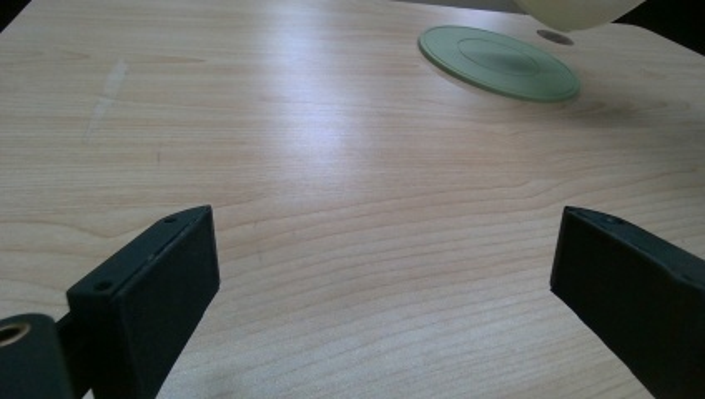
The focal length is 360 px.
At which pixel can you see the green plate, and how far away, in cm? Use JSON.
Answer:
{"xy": [497, 64], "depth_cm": 34.0}

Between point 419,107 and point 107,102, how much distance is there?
19.9 cm

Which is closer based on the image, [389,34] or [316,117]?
[316,117]

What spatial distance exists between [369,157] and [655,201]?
0.19 meters

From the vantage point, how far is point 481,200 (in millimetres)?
199

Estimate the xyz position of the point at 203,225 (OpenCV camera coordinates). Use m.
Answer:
(-0.037, 0.006, 0.089)

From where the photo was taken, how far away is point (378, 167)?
0.20 metres

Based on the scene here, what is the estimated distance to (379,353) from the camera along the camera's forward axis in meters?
0.13

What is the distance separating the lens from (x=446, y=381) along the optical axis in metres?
0.12

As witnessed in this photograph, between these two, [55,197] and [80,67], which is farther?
[80,67]

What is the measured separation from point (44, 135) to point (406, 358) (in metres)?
0.20

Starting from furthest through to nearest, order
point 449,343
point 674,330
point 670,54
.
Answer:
point 670,54 > point 449,343 > point 674,330

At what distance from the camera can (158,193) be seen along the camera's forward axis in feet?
0.54

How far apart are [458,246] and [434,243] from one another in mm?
11

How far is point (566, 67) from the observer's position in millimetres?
368

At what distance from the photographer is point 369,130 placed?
0.23 metres

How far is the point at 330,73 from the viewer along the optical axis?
0.28 meters

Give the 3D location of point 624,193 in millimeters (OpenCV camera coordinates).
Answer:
(173, -4, 228)
